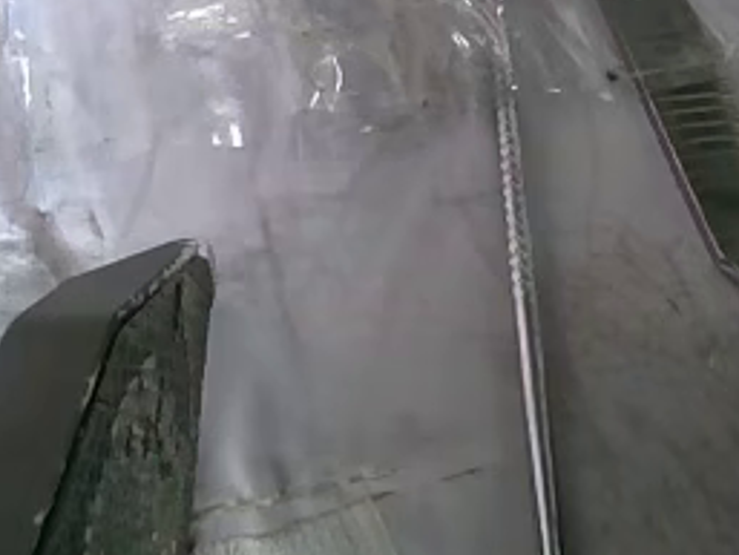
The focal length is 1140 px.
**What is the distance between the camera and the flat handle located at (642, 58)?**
~4.8 inches

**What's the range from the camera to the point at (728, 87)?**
~4.8 inches

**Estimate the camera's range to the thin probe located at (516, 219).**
~4.3 inches

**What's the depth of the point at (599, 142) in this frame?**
~4.5 inches

